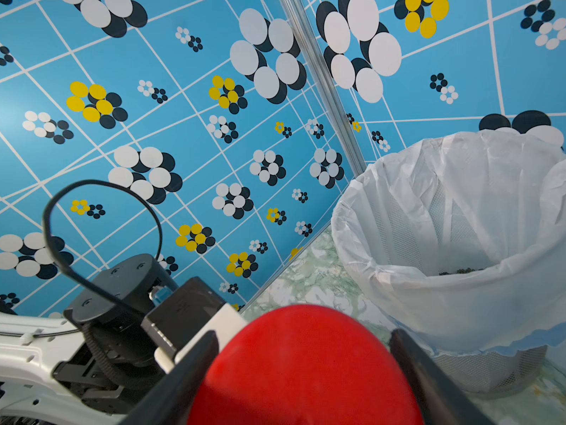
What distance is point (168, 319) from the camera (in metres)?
0.11

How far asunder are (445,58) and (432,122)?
0.14 m

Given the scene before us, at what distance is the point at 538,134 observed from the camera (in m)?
0.40

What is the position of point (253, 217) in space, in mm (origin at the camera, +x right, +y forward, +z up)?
(-84, 726, -12)

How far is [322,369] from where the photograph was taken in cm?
7.1

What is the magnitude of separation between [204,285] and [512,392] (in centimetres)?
42.9

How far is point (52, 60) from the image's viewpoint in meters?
0.48

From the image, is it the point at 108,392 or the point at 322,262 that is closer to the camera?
the point at 108,392

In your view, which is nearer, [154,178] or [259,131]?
[154,178]

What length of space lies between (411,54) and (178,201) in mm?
633

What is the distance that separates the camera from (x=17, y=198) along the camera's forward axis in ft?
1.66

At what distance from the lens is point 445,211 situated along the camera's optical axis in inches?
14.31

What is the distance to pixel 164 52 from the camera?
54.7 cm

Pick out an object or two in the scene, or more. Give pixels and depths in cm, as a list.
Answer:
- lid (305, 375): 7.0 cm

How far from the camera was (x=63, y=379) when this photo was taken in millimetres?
219

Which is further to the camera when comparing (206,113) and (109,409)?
(206,113)

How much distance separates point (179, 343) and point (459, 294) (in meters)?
0.20

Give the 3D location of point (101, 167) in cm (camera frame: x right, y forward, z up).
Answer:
(-39.8, 54.9, 9.4)
